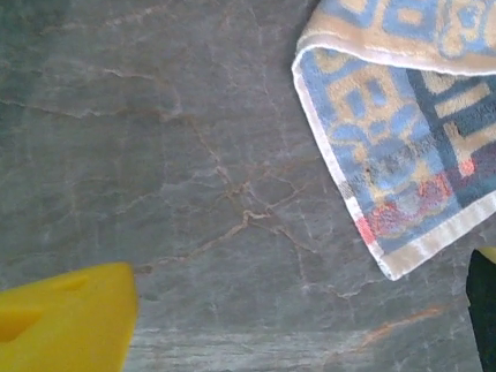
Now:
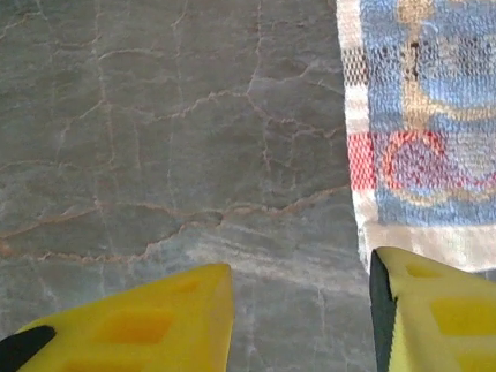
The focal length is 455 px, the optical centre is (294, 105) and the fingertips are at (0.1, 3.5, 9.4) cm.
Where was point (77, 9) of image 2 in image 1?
[54, 159]
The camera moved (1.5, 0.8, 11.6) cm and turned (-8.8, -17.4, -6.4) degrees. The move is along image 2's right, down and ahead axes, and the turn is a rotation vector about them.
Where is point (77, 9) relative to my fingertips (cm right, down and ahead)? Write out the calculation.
In image 1: (54, 159)
Lens distortion: small
Without the rotation = (54, 159) rotated by (8.8, 17.4, 6.4) degrees = (210, 70)
Parallax in x = 210 - 77 = 133 px
Pixels from centre = 210 - 294 = -84 px
Depth = (focal length · move right - pixels from centre · move ahead) / parallax = (455 · 1.5 - (-84) · 11.6) / 133 = (682.5 - (-974.4)) / 133 = 1656.9 / 133 = 12.5 cm
Right of the camera = (x - centre x) · depth / focal length = (77 - 294) · 12.5 / 455 = -6.0 cm
Down from the camera = (y - centre y) · depth / focal length = (9 - 105) · 12.5 / 455 = -2.6 cm
From the fingertips = (right, down, depth) - fingertips = (-6.0, -2.6, 12.5) - (0.1, 3.5, 9.4) = (-6.1, -6.1, 3.1) cm
Is that point where the fingertips would close? no
